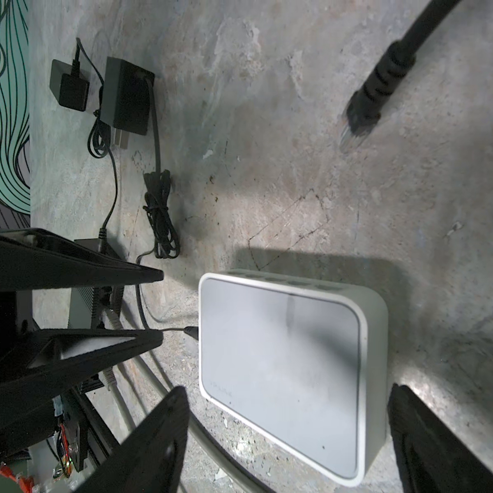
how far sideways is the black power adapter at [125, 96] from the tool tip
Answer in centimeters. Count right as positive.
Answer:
-12.4
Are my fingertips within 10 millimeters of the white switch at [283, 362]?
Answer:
no
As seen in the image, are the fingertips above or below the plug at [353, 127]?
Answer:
below
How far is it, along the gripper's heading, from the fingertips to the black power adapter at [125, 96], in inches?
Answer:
7.1
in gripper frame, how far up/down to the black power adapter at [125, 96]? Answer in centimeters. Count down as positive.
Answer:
-8.6
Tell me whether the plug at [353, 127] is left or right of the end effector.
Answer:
right
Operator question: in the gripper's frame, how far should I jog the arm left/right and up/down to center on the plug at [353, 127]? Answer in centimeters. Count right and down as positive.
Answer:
2.7, -7.6
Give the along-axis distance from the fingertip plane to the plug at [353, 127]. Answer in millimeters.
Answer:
52
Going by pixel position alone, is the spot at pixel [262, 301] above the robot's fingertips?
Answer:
yes
